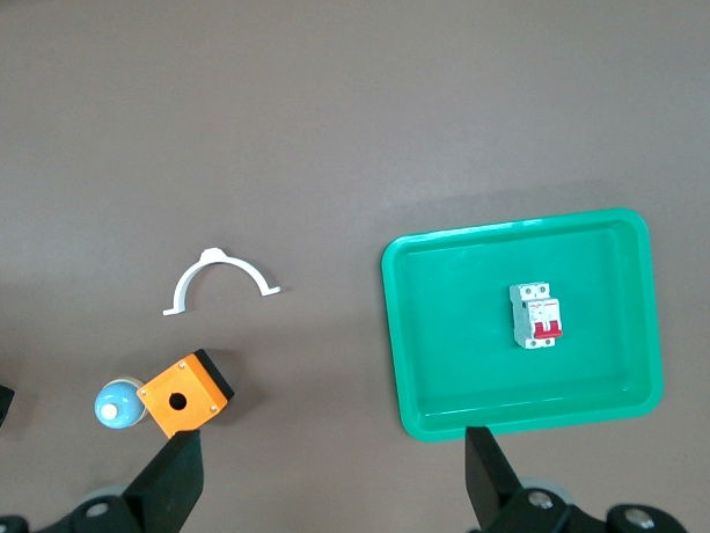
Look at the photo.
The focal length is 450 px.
camera depth of pixel (x=374, y=384): 58.8 cm
depth to pixel (x=16, y=429): 60.5 cm
estimated 3D distance, pixel (x=82, y=204) to pixel (x=16, y=429): 31.8 cm
pixel (x=561, y=209) z distance from camera: 57.1 cm
pixel (x=456, y=471) distance from pixel (x=83, y=300): 54.5 cm
